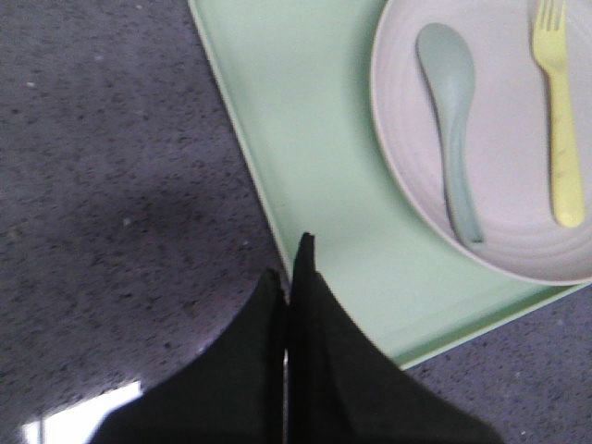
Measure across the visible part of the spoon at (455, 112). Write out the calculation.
True span: about 14.1 cm
Opposite edges: (439, 23), (480, 243)
Span in the image = sqrt((480 - 439)^2 + (243 - 23)^2) = 224 px
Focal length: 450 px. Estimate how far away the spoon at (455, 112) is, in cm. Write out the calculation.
Depth = focal length * true span / span in the image = 450 * 14.1 / 224 = 28.3 cm
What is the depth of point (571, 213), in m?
0.302
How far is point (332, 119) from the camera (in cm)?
27.5
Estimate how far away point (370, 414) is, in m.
0.062
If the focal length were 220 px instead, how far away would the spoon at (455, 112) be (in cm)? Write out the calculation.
Depth = focal length * true span / span in the image = 220 * 14.1 / 224 = 13.8 cm
